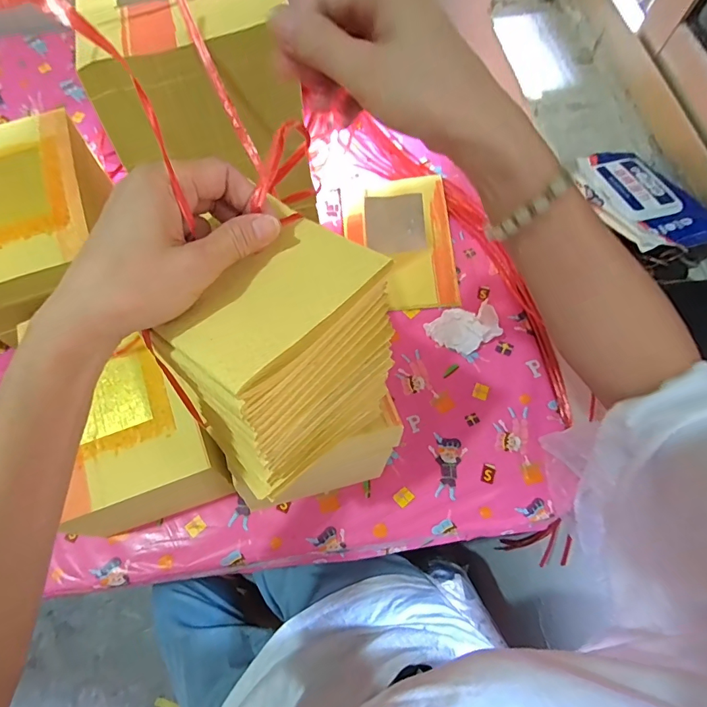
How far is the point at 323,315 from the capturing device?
224mm

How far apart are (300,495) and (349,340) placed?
1.022 ft

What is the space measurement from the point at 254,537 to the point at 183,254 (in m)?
0.369

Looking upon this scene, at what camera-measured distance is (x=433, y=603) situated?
56.0cm

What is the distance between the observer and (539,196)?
253mm

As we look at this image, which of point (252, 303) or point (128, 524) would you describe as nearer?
point (252, 303)

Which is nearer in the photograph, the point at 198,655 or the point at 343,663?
the point at 343,663

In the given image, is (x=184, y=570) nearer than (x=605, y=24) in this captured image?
Yes

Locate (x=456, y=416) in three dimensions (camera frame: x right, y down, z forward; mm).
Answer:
(129, 84, 550)

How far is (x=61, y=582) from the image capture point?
0.437 metres

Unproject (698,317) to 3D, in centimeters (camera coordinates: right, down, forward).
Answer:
(34.7, -3.2, 46.5)

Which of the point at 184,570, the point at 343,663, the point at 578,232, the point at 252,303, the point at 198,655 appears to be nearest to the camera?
the point at 252,303

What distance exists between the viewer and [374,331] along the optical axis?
275mm

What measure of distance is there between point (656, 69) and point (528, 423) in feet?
1.399

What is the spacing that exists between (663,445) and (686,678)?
12.8cm

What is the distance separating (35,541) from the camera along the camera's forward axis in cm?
19.8

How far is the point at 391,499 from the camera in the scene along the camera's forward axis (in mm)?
501

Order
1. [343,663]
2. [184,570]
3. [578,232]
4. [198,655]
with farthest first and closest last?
[198,655]
[343,663]
[184,570]
[578,232]

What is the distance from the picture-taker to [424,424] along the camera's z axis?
54.4 cm

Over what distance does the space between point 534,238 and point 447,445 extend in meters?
0.321

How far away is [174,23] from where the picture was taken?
0.331m

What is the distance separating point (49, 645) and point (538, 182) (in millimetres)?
1441

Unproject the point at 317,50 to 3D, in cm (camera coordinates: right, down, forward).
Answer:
(-2.0, -15.5, 23.4)
